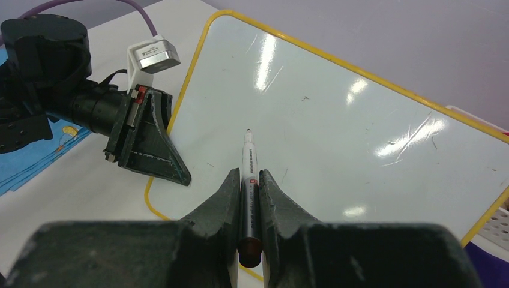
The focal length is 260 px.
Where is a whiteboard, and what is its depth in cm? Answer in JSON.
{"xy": [371, 155], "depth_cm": 26.5}
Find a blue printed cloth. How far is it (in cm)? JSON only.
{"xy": [23, 162], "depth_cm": 40.1}
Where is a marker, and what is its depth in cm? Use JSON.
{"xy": [249, 243], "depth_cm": 9.5}
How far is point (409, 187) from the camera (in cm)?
25.9
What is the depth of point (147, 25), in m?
0.659
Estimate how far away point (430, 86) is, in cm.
57.1
